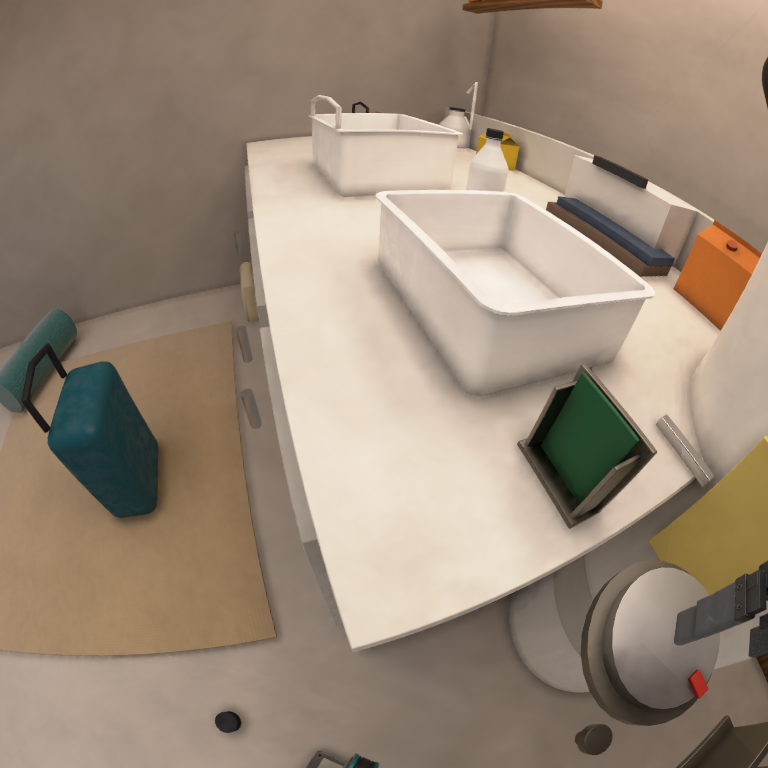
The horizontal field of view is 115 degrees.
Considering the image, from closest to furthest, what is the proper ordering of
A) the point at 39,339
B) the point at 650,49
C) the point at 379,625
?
1. the point at 379,625
2. the point at 650,49
3. the point at 39,339

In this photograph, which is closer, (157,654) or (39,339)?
(157,654)

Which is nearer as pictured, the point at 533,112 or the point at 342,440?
the point at 342,440

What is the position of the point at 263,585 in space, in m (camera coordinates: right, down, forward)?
(-0.391, 0.654, 1.081)

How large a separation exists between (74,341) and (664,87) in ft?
11.004

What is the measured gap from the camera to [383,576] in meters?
0.316

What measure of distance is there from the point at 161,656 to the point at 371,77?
2795mm

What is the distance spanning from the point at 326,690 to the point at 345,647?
0.155 meters

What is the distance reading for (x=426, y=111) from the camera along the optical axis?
1.904m

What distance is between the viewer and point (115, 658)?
0.814 metres

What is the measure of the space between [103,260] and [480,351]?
244.2 centimetres

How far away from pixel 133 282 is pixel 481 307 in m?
2.434

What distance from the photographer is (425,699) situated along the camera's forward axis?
865 millimetres

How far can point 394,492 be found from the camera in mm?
379

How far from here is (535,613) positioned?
0.879 meters

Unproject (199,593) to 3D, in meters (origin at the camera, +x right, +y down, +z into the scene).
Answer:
(-0.608, 0.690, 1.029)

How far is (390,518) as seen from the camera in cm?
35.9

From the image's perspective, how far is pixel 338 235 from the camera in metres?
0.801

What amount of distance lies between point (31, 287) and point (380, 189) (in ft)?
7.890

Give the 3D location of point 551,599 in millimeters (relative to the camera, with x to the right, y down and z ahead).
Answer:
(430, 553, 809)

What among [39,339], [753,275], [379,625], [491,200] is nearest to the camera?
[379,625]

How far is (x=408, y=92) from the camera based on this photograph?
1787 mm

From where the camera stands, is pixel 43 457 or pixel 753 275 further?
pixel 43 457
